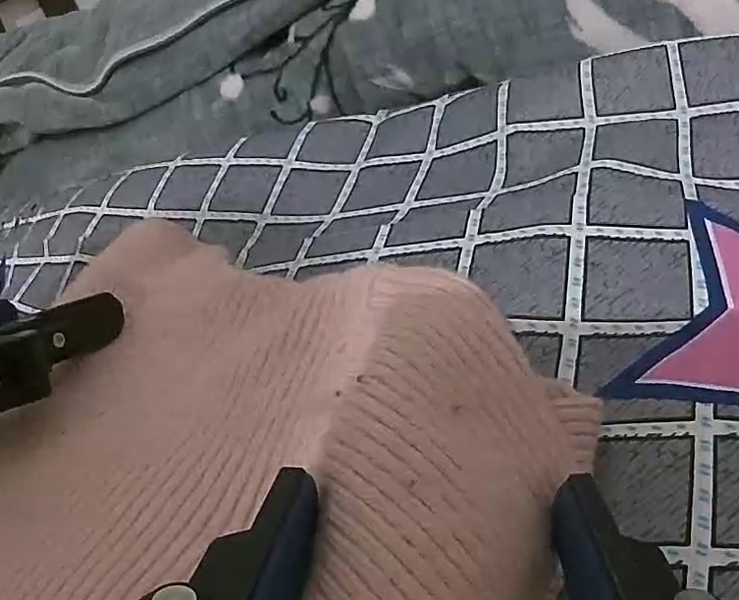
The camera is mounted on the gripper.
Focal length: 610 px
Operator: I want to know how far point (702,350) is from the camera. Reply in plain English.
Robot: It's roughly 6.2 in from the lens.
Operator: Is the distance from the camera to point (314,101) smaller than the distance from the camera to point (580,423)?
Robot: Nope.
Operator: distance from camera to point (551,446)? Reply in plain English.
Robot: Roughly 4.8 in from the viewpoint.
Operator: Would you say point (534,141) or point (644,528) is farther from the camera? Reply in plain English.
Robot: Probably point (534,141).
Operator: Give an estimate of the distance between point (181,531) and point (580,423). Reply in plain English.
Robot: About 3.7 in apart.
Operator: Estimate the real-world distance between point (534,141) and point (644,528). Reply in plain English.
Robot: About 7.2 in, straight-line.
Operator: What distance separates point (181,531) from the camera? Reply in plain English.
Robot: About 4.8 in.
